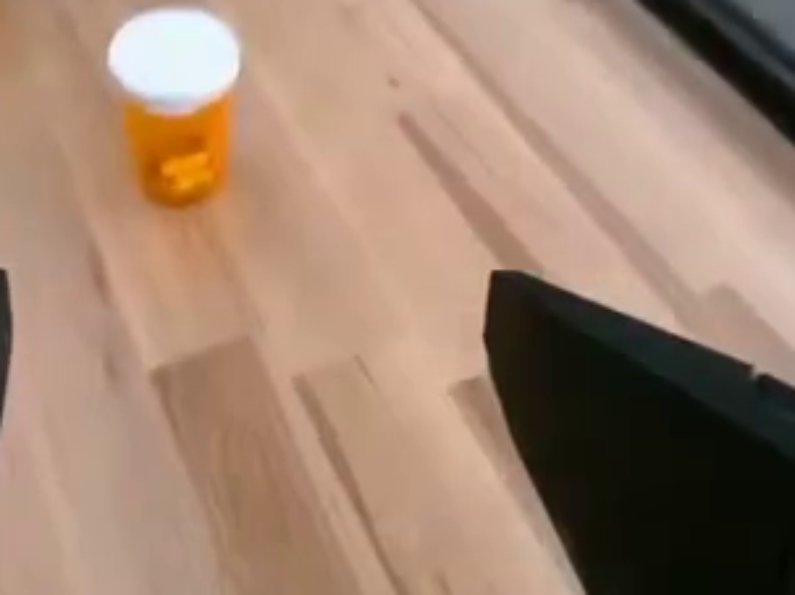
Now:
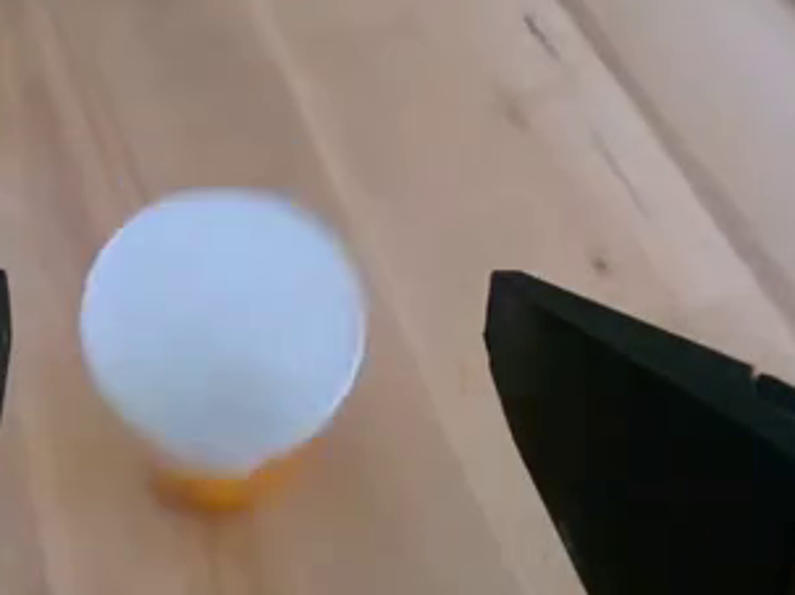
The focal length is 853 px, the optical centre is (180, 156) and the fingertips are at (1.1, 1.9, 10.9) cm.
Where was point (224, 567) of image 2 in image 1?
[194, 230]
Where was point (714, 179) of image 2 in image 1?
[459, 38]
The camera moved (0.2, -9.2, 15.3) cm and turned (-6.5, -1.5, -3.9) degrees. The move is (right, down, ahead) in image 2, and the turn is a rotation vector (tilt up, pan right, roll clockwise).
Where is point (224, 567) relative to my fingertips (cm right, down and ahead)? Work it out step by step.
Match in image 1: (194, 230)
Lens distortion: small
Corrected for the turn = (194, 230) rotated by (6.5, 1.5, 3.9) degrees = (215, 135)
Disparity in y = 135 − 567 = -432 px
Pixels from centre = 135 − 156 = -21 px
Depth = (focal length × move down − pixels from centre × move ahead) / disparity = (853 × (-9.2) − (-21) × 15.3) / (-432) = (-7847.6 − (-321.3)) / (-432) = -7526.3 / (-432) = 17.4 cm
Right of the camera = (x − centre x) × depth / focal length = (224 − 180) × 17.4 / 853 = 0.9 cm
Down from the camera = (y − centre y) × depth / focal length = (567 − 156) × 17.4 / 853 = 8.4 cm
From the fingertips = (right, down, depth) − fingertips = (0.9, 8.4, 17.4) − (1.1, 1.9, 10.9) = (-0.2, 6.5, 6.5) cm
Would the fingertips close on that exact spot? no
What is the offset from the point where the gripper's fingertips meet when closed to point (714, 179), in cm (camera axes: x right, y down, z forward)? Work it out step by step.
Match in image 1: (459, 38)
Lens distortion: small
Corrected for the turn = (459, 38) rotated by (6.5, 1.5, 3.9) degrees = (501, -43)
Disparity in y = -43 − 179 = -222 px
Pixels from centre = -43 − 156 = -199 px
Depth = (focal length × move down − pixels from centre × move ahead) / disparity = (853 × (-9.2) − (-199) × 15.3) / (-222) = (-7847.6 − (-3044.7)) / (-222) = -4802.9 / (-222) = 21.6 cm
Right of the camera = (x − centre x) × depth / focal length = (714 − 180) × 21.6 / 853 = 13.5 cm
Down from the camera = (y − centre y) × depth / focal length = (179 − 156) × 21.6 / 853 = 0.6 cm
From the fingertips = (right, down, depth) − fingertips = (13.5, 0.6, 21.6) − (1.1, 1.9, 10.9) = (12.4, -1.3, 10.7) cm
Would the fingertips close on that exact spot? no
